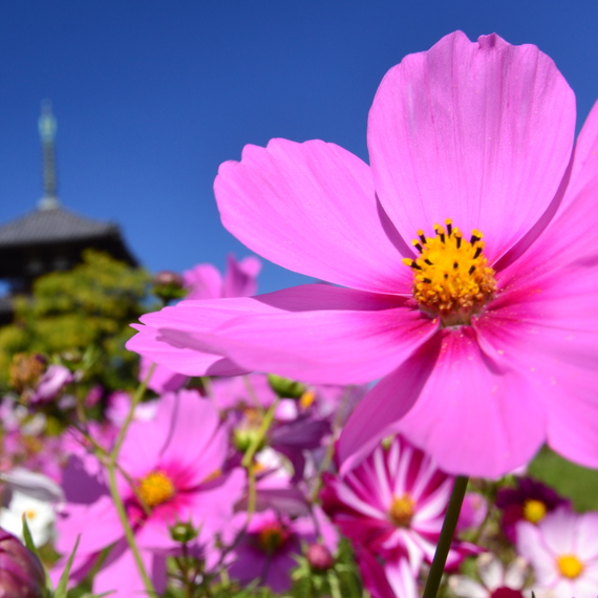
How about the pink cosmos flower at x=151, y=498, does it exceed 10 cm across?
No.
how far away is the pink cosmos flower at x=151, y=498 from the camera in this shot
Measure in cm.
30.1 cm.
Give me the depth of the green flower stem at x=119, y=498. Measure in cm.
25.6 cm.
